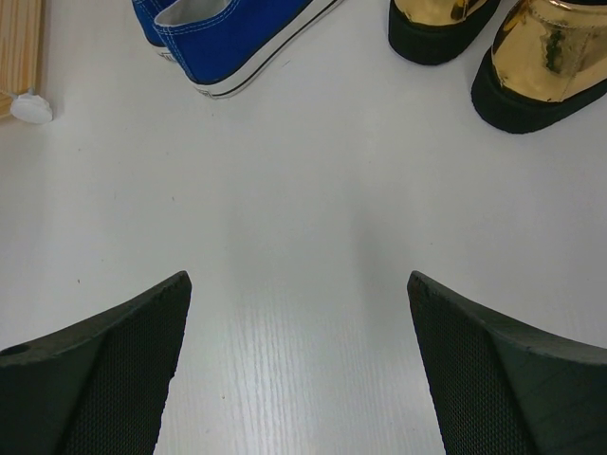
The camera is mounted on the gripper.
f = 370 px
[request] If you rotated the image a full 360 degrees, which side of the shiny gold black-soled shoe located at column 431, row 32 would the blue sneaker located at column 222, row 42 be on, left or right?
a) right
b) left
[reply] b
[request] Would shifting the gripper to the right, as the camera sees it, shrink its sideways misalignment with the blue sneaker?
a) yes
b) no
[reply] b
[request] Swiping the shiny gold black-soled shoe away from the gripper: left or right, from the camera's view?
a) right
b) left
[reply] a
